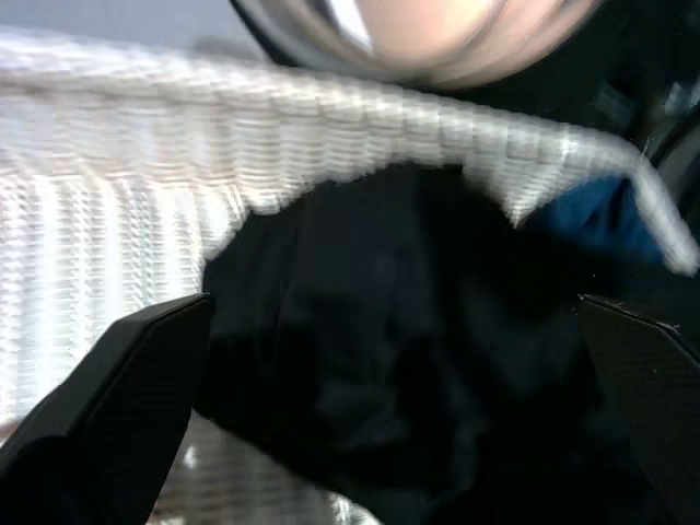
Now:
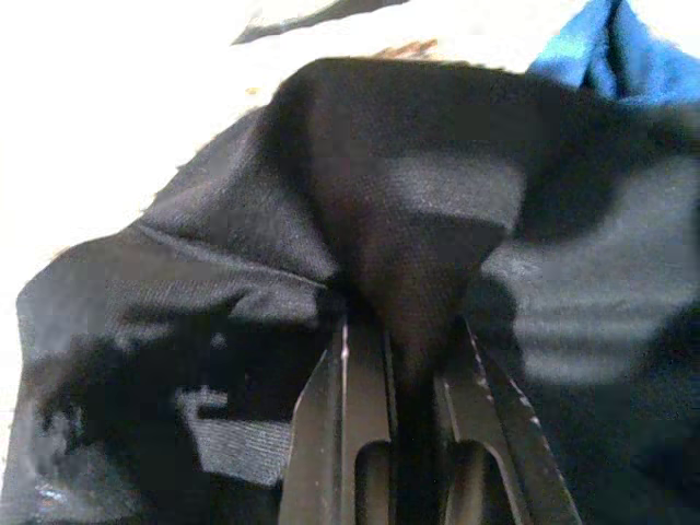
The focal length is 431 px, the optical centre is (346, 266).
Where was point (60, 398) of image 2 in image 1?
[319, 269]
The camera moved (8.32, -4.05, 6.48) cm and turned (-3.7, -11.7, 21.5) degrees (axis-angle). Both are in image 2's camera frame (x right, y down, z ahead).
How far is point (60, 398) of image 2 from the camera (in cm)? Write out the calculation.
In image 1: (319, 269)
Lens distortion: small
With the camera's turn undone = (319, 269) rotated by (3.7, 11.7, -21.5) degrees = (403, 235)
Disparity in x = 403 − 60 = 343 px
Pixels from centre = 403 − 346 = 57 px
Depth = (focal length × move right − pixels from centre × move ahead) ÷ disparity = (431 × 8.32 − 57 × 6.48) ÷ 343 = (3585.92 − 369.36) ÷ 343 = 3216.56 ÷ 343 = 9.4 cm
